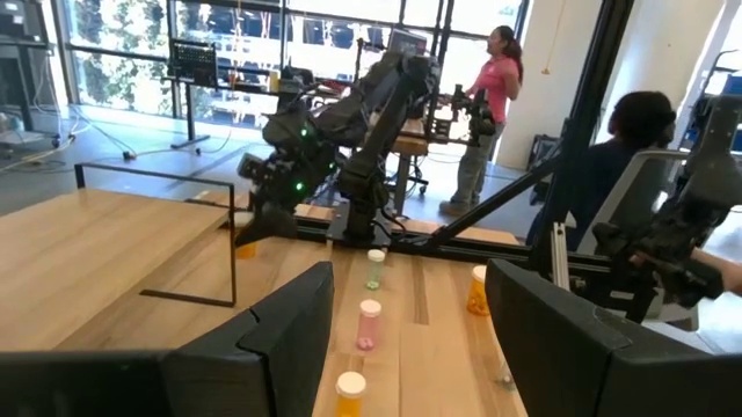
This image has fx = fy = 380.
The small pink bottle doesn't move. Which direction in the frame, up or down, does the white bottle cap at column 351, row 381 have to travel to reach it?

up

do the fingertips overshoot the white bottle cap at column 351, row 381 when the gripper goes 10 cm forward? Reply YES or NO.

NO

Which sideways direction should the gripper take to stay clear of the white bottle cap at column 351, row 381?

right

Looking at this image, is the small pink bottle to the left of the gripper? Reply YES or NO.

YES

